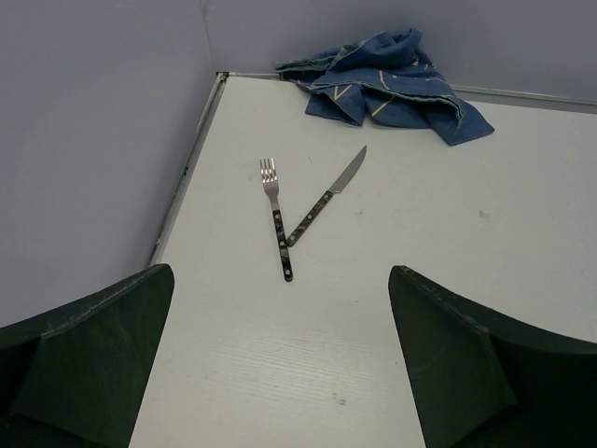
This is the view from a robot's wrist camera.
Compute the depth of the spot at (198, 399) in camera coordinates. -> 45.0cm
Where along the depth axis is the spot at (57, 341), counting from the camera? -> 7.7cm
In this picture, how far from the camera is the spot at (20, 162)? -> 33.1cm
What's the z-distance of the spot at (370, 170) from the camera? -> 60.5cm
Can you measure the spot at (198, 399) to the spot at (370, 170)? -> 42.4cm
Depth reading at the spot at (505, 108)? -> 66.3cm
Looking at this photo, what's the depth of the spot at (580, 142)? -> 61.9cm
What's the z-distance of the spot at (365, 50) from the camera? -> 61.8cm
